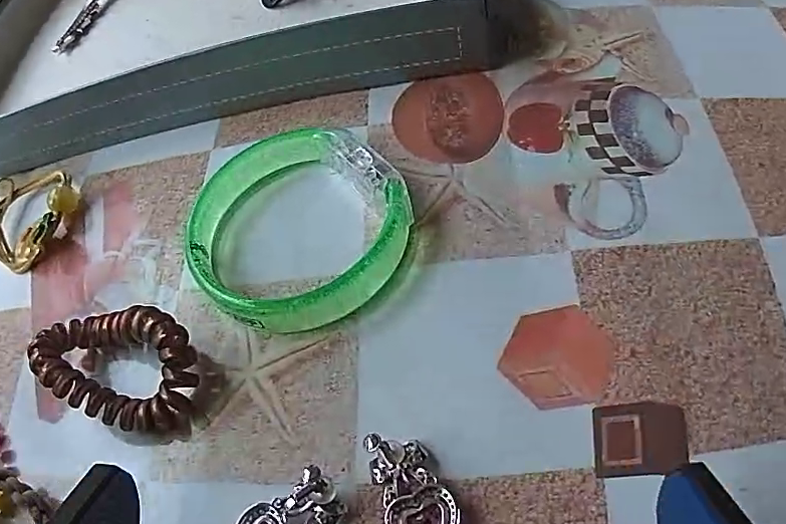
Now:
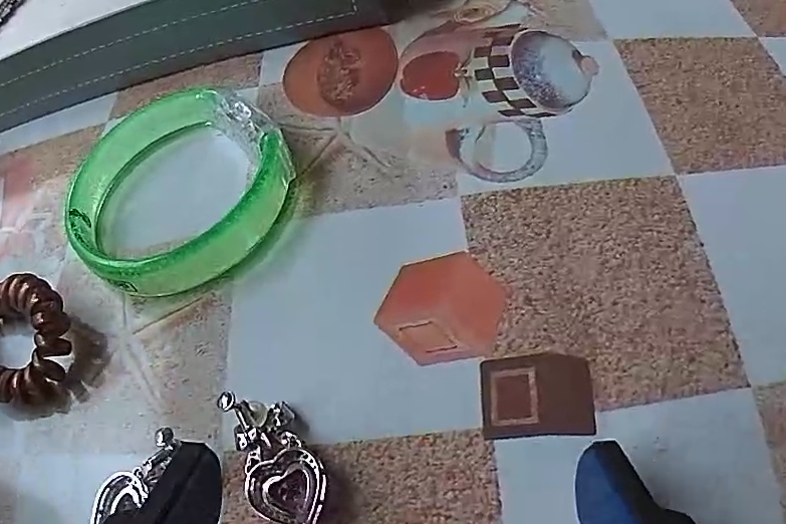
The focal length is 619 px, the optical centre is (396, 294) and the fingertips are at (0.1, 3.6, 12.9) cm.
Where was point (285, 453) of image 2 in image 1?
[422, 488]
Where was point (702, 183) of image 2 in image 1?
[781, 245]
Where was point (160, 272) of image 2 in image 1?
[290, 312]
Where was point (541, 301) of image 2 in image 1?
[644, 354]
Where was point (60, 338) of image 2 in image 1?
[186, 371]
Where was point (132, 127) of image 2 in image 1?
[244, 161]
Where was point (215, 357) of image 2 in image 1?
[345, 395]
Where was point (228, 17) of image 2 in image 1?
[337, 55]
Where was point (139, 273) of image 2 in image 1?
[268, 313]
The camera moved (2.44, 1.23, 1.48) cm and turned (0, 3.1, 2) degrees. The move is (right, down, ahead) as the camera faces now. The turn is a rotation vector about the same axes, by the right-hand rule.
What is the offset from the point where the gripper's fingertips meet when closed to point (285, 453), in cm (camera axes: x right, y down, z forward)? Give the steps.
Match in image 1: (422, 488)
Lens distortion: small
With the camera's turn undone = (422, 488) rotated by (0, -3.1, -2) degrees = (395, 487)
Parallax in x = 395 − 285 = 110 px
Pixels from centre = 395 − 396 = -1 px
Depth = (focal length × move right − pixels from centre × move ahead) / parallax = (619 × 2.44 − (-1) × 1.48) / 110 = (1510.36 − (-1.48)) / 110 = 1511.84 / 110 = 13.7 cm
Right of the camera = (x − centre x) × depth / focal length = (285 − 396) × 13.7 / 619 = -2.5 cm
Down from the camera = (y − centre y) × depth / focal length = (453 − 294) × 13.7 / 619 = 3.5 cm
Offset = (right, down, depth) − fingertips = (-2.5, 3.5, 13.7) − (0.1, 3.6, 12.9) = (-2.6, -0.1, 0.8) cm
Would closing now pinch that exact spot? maybe
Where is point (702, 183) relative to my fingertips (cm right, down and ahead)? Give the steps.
Match in image 1: (781, 245)
Lens distortion: large, but it mostly cancels out here
With the camera's turn undone = (781, 245) rotated by (0, -3.1, -2) degrees = (734, 234)
Parallax in y = 234 − 183 = 51 px
Pixels from centre = 234 − 294 = -60 px
Depth = (focal length × move down − pixels from centre × move ahead) / parallax = (619 × 1.23 − (-60) × 1.48) / 51 = (761.37 − (-88.8)) / 51 = 850.17 / 51 = 16.7 cm
Right of the camera ≈ 9.2 cm
Down from the camera ≈ -3.3 cm
Offset = (right, down, depth) − fingertips = (9.2, -3.3, 16.7) − (0.1, 3.6, 12.9) = (9.1, -6.9, 3.8) cm
Would closing now pinch that exact spot? no
